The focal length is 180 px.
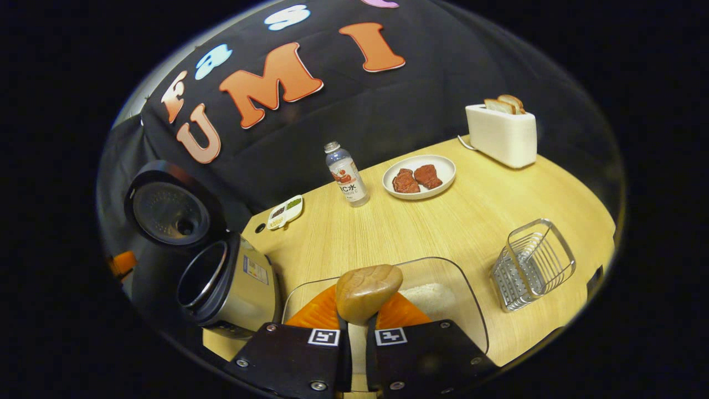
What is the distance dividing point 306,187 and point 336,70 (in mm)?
597

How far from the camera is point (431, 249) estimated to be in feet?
0.969

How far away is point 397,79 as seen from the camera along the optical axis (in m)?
0.502

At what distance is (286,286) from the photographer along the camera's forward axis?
35.8 centimetres

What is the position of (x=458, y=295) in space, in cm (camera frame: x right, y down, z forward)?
(15.4, 15.6, 19.8)

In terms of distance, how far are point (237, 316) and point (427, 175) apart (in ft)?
1.793

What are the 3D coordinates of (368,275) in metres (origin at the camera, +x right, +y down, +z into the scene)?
(0.007, 0.046, 0.093)

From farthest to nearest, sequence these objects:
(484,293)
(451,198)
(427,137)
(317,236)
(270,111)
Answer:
1. (427,137)
2. (270,111)
3. (317,236)
4. (451,198)
5. (484,293)

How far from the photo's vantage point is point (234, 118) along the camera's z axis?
1.782ft

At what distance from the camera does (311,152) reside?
2.273ft

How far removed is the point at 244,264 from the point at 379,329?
0.952 ft

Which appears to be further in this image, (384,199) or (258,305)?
(384,199)

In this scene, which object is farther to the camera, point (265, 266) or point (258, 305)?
point (265, 266)

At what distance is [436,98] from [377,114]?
265 mm

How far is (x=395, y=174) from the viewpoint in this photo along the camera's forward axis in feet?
1.775

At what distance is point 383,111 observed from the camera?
0.590 meters

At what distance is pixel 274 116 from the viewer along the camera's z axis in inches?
22.46

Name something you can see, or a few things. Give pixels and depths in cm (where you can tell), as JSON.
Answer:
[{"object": "plate", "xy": [440, 165], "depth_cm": 47.9}, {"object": "spoon", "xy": [368, 291], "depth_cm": 8.3}, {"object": "clear tub", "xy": [471, 310]}, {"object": "bottle", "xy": [345, 174], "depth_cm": 44.3}, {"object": "wire holder", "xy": [532, 264]}, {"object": "cooker", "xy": [227, 282], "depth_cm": 19.1}]
